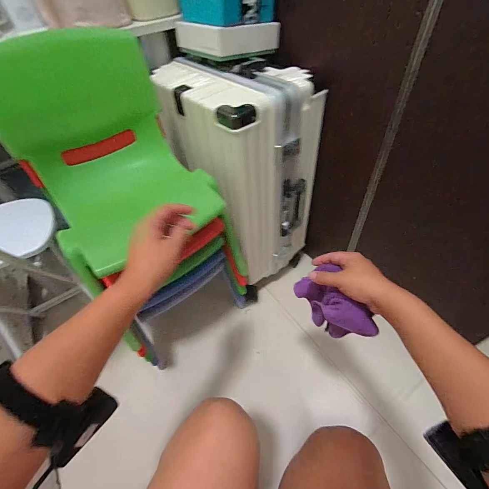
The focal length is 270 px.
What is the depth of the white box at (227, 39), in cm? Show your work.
Endpoints: (176, 39), (279, 41)
True size ≈ 24.7 cm
Size in the image = √((279 - 176)² + (41 - 39)²) = 103 px
Depth = focal length × true size / size in the image = 270 × 24.7 / 103 = 64.7 cm
